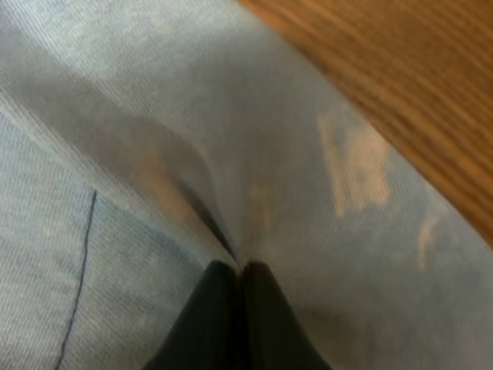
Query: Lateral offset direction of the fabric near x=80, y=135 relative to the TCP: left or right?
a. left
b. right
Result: a
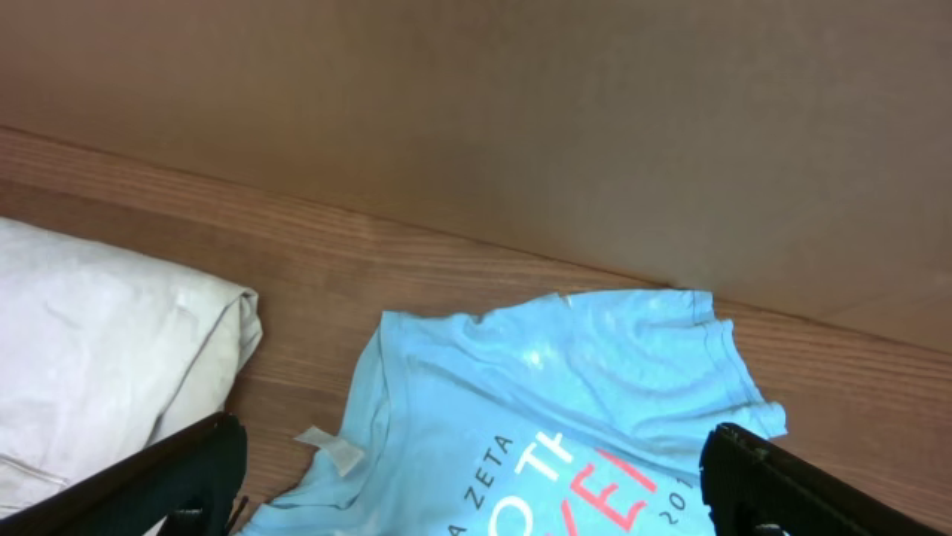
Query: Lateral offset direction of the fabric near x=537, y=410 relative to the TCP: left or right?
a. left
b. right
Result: b
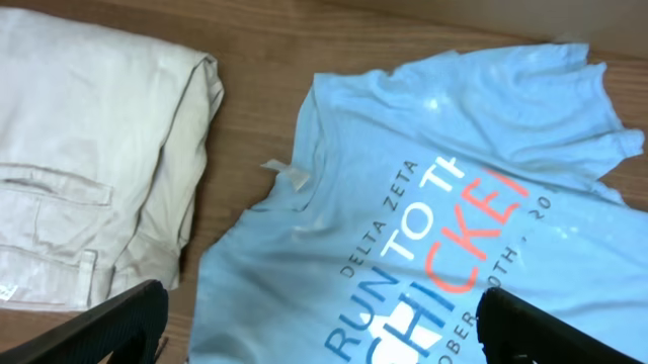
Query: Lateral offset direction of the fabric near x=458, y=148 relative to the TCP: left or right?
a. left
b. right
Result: b
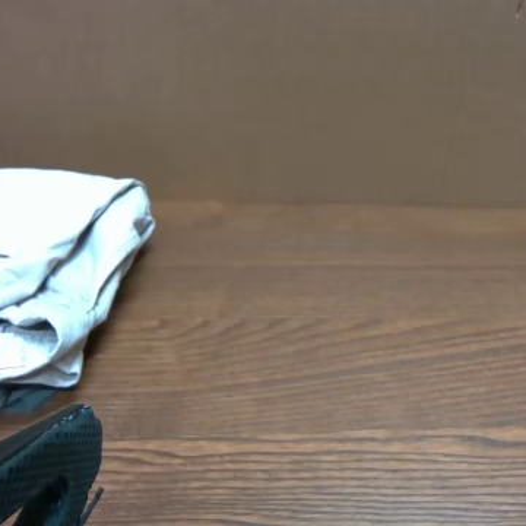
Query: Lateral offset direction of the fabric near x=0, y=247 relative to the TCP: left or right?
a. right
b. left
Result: b
